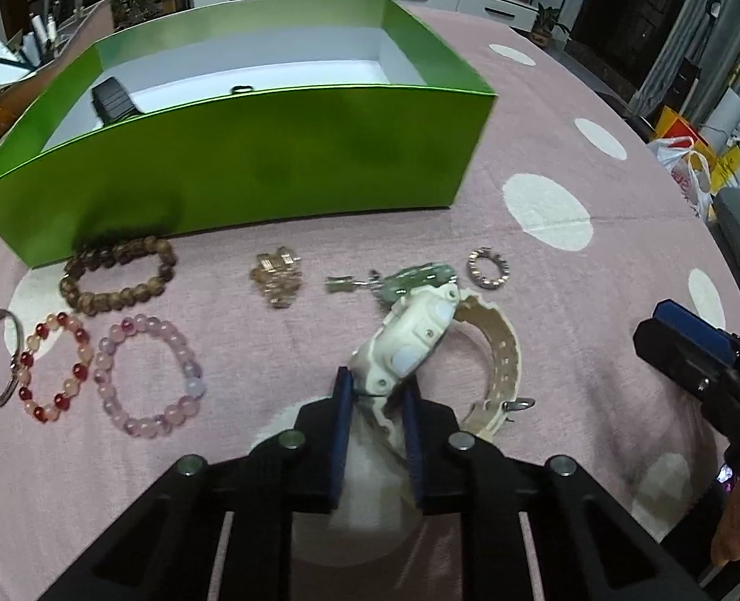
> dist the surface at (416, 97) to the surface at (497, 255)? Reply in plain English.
About 3.7 inches, straight-line.
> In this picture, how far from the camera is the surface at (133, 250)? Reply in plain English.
The surface at (133, 250) sits about 5.5 inches away.
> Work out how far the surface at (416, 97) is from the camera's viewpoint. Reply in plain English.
The depth is 4.4 inches.
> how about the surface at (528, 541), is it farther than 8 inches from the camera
no
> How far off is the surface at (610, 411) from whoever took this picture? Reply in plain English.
Looks like 5.3 inches.
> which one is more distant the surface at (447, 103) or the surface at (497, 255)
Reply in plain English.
the surface at (497, 255)
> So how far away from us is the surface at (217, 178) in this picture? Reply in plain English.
5.0 inches from the camera.
